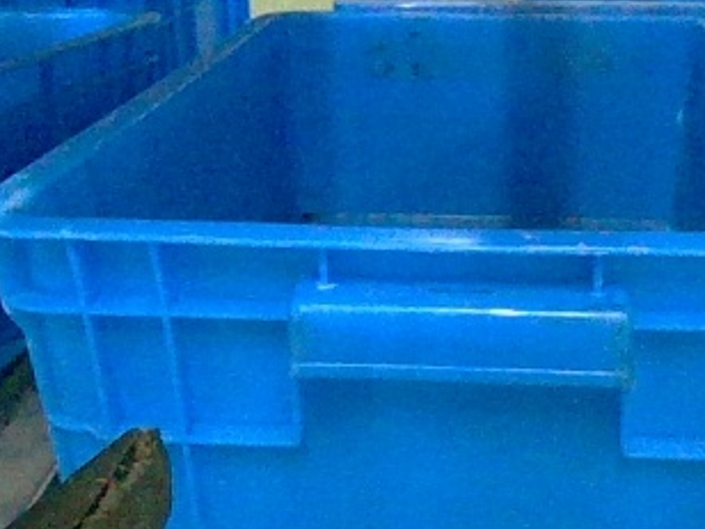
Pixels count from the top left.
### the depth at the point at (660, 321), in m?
I'd say 0.27 meters.

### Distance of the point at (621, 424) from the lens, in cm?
The camera is 29 centimeters from the point at (621, 424).

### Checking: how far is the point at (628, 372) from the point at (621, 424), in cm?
Estimated: 3 centimeters.

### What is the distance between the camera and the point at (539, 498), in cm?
31 centimeters or so.

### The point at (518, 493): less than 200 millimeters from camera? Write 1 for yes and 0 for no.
0

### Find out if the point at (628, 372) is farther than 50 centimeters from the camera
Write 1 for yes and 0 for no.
0

